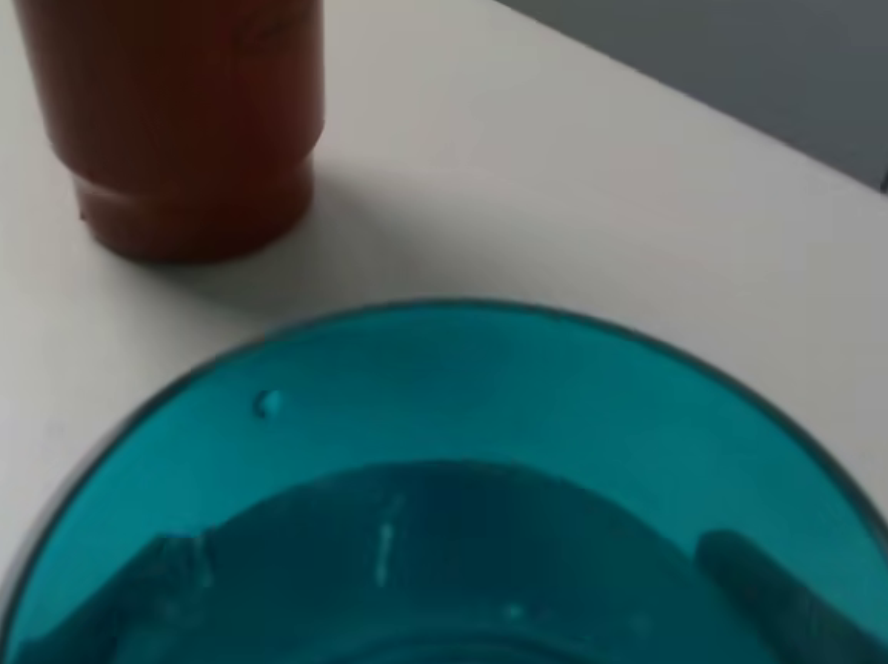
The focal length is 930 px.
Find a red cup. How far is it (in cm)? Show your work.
Position in the image: (174, 102)
Endpoints: (40, 105), (323, 105)
Size in pixels = 323 - 40 = 283 px
Real size: about 7.2 cm
Depth = focal length * real size / size in pixels = 930 * 7.2 / 283 = 23.7 cm
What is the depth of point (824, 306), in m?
0.267
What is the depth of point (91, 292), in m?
0.256
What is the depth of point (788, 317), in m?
0.264
